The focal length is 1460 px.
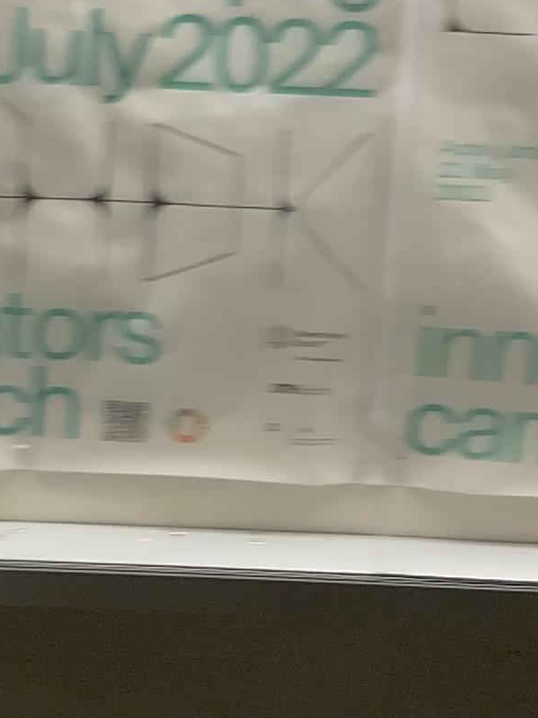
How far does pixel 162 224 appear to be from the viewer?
6.06 ft

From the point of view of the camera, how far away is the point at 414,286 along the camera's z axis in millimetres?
1892

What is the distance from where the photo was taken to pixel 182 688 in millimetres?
2075

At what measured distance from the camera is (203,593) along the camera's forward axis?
6.20ft

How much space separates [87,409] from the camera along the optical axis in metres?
1.91

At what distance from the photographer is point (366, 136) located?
6.01 ft

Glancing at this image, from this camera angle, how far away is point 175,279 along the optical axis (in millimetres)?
1868

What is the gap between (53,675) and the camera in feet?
6.74
